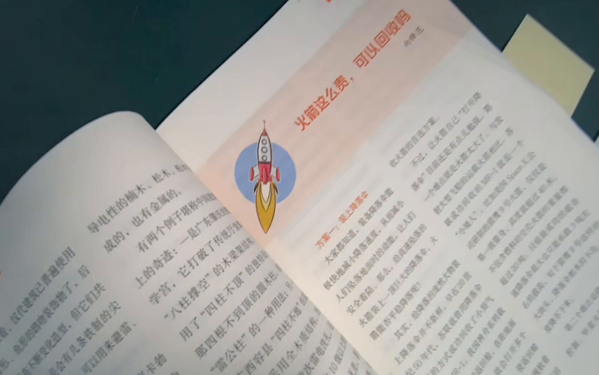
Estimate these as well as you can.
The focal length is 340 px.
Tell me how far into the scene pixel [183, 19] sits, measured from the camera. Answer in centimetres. 18.3 cm
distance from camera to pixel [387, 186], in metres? 0.184 m
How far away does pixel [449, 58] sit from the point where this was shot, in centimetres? 20.9 cm
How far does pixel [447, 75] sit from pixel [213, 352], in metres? 0.181 m
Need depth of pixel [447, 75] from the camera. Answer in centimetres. 20.6 cm
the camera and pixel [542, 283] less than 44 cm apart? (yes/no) yes
